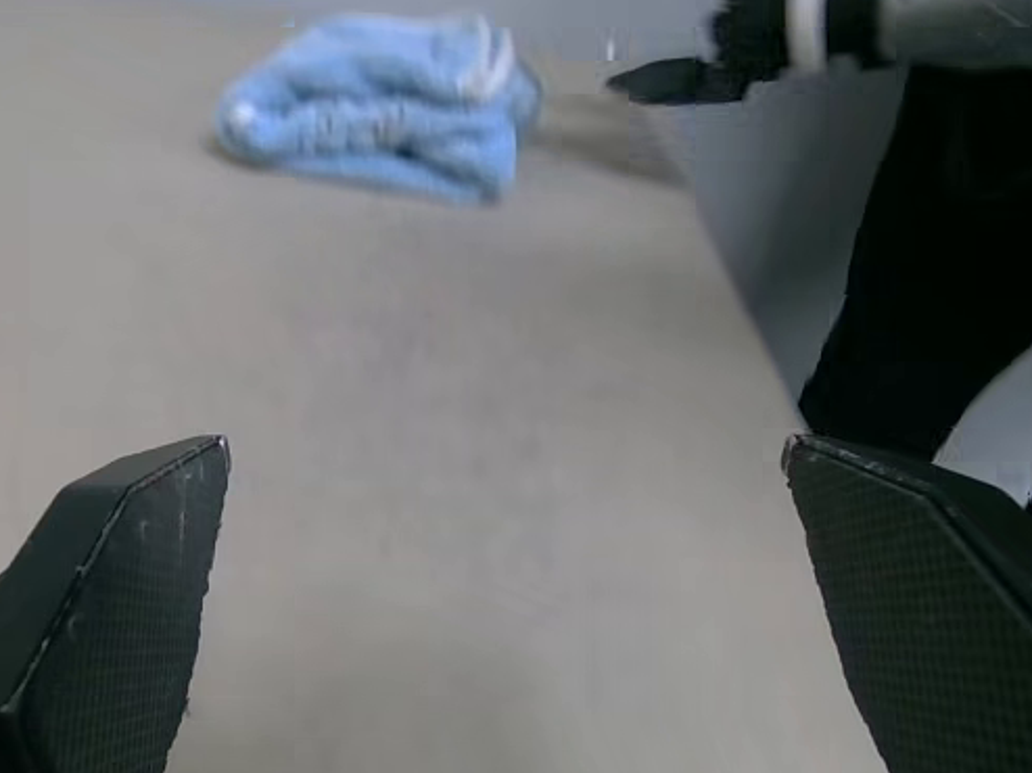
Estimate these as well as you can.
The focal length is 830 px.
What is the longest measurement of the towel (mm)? 146
